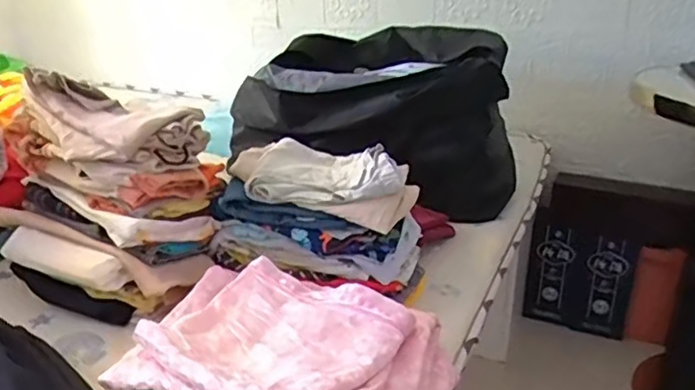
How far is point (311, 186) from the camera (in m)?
0.878
